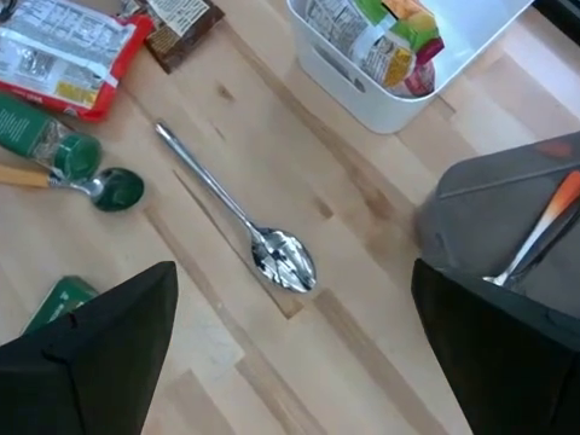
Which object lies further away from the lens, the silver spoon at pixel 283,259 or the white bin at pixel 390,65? The silver spoon
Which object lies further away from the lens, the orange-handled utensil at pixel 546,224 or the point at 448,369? The orange-handled utensil at pixel 546,224
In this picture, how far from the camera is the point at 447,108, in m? 0.360 meters
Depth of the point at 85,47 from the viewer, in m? 0.343 meters
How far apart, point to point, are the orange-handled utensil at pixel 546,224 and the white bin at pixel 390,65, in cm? 18.7 centimeters
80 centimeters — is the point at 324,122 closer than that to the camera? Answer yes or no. Yes
